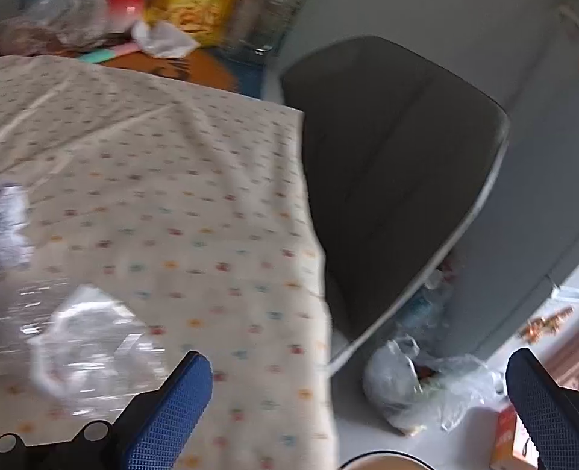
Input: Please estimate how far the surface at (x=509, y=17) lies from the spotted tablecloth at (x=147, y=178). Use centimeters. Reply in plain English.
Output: Around 107 centimetres.
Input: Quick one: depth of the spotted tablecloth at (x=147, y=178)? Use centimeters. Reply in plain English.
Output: Estimated at 31 centimetres.
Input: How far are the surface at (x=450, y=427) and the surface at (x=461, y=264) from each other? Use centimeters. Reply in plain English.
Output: I'd say 54 centimetres.
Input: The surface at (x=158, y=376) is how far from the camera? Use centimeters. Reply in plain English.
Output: Maybe 18 centimetres.
